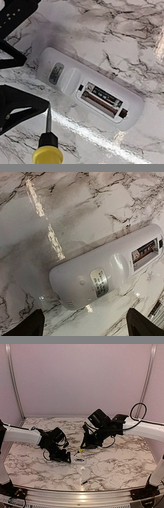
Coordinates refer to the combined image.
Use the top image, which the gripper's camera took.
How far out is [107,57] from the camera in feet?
0.773

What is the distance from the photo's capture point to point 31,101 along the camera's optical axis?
0.187 meters

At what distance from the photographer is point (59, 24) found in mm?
253

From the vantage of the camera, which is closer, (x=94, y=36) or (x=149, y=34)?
(x=149, y=34)

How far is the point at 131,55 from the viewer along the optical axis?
0.740ft

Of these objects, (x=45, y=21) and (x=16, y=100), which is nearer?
(x=16, y=100)

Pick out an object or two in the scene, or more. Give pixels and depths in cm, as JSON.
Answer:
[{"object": "remote", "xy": [89, 89], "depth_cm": 22.6}]

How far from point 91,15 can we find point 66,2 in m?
0.040

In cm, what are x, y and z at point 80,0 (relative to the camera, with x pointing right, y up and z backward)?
(0.1, 10.2, -24.0)

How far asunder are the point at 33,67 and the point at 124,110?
0.137 metres

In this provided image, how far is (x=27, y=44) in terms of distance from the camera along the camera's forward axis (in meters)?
0.272

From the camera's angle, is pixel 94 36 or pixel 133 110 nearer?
pixel 133 110

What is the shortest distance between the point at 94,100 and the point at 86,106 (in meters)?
0.013

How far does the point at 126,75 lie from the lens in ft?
0.754

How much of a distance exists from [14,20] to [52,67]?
0.310 ft

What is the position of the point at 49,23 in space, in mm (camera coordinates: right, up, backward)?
(-41, 79, -257)

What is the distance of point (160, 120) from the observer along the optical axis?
220 mm

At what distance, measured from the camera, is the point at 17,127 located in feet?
0.950
